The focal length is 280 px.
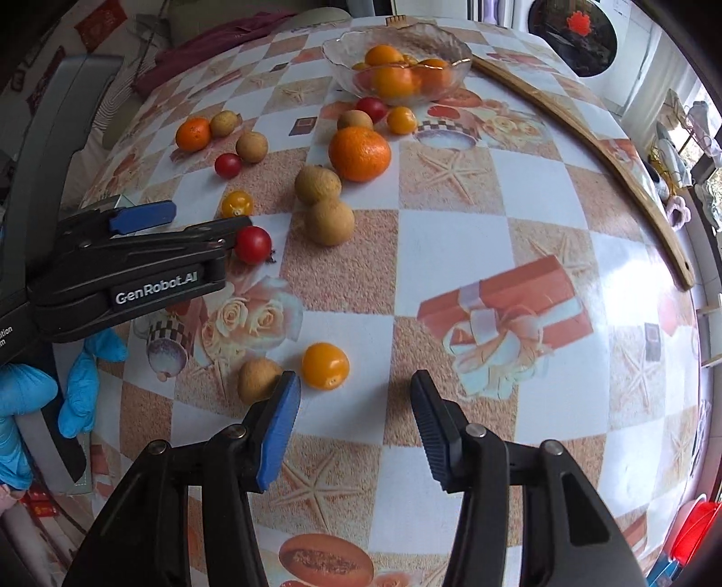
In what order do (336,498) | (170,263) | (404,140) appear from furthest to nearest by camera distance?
1. (404,140)
2. (336,498)
3. (170,263)

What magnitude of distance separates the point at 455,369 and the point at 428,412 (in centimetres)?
4.4

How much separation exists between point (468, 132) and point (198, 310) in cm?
22.7

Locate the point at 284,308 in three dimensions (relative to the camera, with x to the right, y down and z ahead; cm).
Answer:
(-3.8, 0.0, 14.7)

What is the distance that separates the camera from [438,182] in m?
0.15

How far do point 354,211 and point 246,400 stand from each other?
11.9cm

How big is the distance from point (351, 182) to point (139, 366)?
198 millimetres

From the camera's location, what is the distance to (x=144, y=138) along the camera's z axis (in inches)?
10.41

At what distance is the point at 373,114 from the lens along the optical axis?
0.17 m

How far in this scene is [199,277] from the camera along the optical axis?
108 mm

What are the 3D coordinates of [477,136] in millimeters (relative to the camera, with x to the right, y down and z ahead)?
(91, -127, 163)

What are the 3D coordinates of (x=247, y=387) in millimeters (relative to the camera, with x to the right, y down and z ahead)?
(-49, 36, 116)

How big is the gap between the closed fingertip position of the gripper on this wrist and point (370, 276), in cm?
5.6

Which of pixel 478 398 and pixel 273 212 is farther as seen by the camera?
pixel 273 212

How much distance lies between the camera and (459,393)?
121mm

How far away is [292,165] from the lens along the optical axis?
0.18 metres

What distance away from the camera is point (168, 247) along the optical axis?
0.304ft

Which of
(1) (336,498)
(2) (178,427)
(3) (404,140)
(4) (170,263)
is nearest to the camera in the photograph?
(4) (170,263)

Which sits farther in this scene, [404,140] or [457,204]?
[404,140]

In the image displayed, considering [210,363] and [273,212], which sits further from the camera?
[273,212]

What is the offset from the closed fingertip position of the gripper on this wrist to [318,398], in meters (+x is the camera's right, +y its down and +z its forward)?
(-0.019, 0.008, 0.002)

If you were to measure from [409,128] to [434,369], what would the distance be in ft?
0.52

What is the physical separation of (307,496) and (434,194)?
183 millimetres

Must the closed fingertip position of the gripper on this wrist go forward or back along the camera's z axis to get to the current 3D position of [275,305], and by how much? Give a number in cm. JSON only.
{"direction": "forward", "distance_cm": 1.9}

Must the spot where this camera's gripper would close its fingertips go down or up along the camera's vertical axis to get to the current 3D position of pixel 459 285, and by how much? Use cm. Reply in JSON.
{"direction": "up", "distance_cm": 4.8}

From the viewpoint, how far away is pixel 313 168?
0.467 ft

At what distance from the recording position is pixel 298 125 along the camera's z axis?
19.3cm
